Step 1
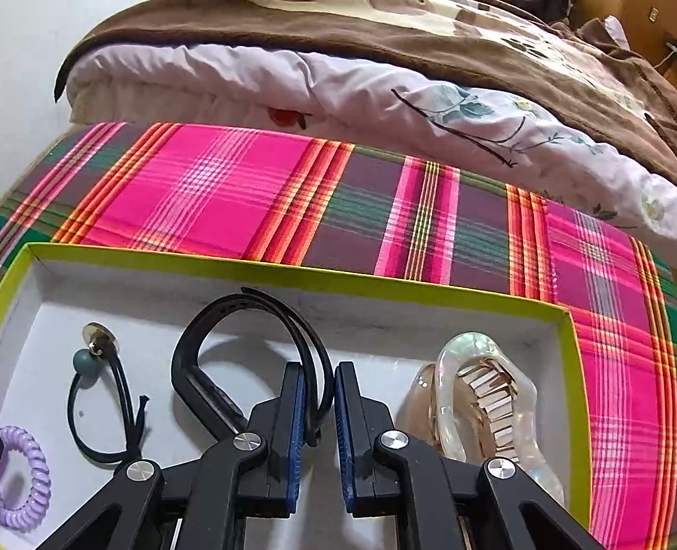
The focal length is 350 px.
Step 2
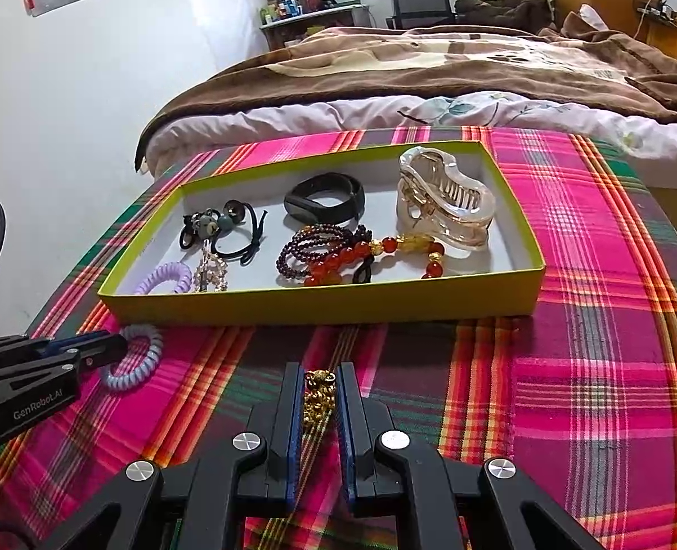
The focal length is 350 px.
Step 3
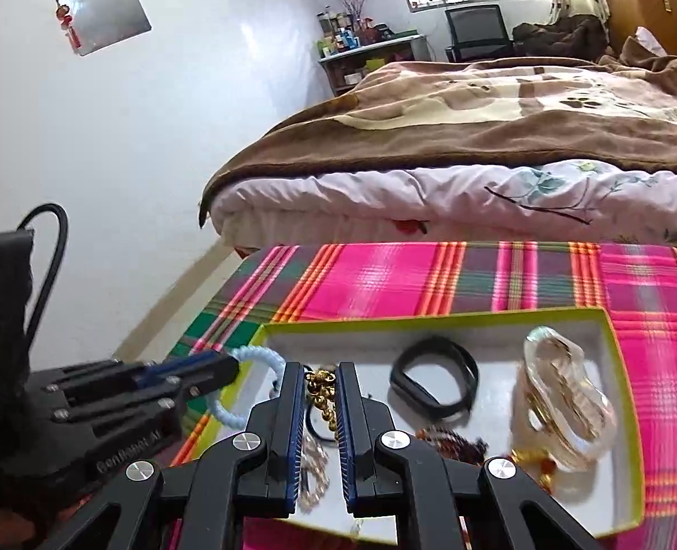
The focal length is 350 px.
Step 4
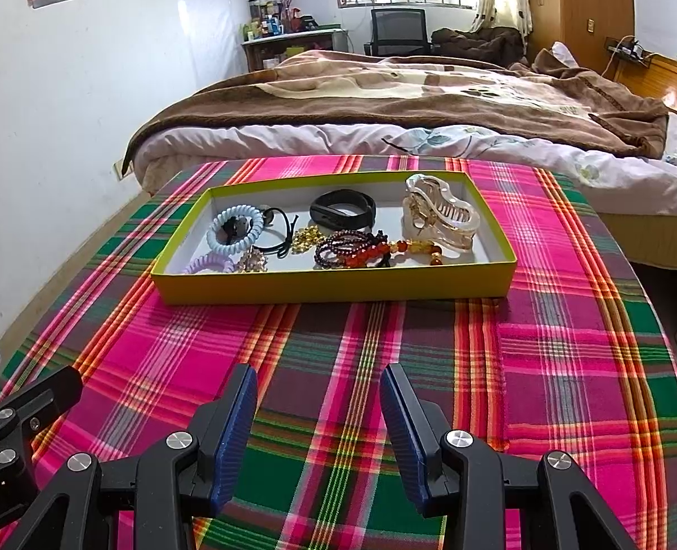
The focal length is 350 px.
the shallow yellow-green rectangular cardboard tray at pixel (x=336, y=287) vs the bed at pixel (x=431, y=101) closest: The shallow yellow-green rectangular cardboard tray.
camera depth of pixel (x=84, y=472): 54 mm.
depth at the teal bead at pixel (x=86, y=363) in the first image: 122 mm.
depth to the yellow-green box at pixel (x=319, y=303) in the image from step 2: 174 mm.
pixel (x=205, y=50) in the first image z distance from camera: 450 mm.
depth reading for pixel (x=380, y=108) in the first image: 430 mm.
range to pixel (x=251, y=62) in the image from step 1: 447 mm.
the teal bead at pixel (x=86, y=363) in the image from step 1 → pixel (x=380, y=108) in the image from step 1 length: 441 mm.
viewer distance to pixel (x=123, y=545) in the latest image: 118 mm.
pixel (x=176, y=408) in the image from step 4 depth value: 192 mm.
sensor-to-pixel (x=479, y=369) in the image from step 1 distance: 109 mm.
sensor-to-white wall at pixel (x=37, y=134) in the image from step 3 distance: 813 mm.
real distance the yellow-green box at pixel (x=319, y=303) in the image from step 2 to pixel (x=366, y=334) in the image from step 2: 31 mm.
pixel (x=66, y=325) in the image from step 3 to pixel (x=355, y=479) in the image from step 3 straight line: 1376 mm.
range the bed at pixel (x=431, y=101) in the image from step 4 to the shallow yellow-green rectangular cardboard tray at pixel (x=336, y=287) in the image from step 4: 851 mm.
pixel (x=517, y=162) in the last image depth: 616 mm.
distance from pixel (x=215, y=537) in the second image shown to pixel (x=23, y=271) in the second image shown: 1439 mm.
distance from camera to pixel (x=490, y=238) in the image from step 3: 559 mm.
